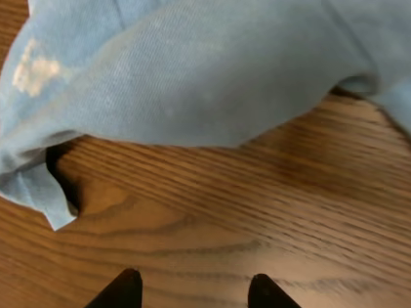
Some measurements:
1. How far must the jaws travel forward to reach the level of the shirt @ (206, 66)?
Approx. 3.5 cm.
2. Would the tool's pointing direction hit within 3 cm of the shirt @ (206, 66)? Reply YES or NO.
NO.
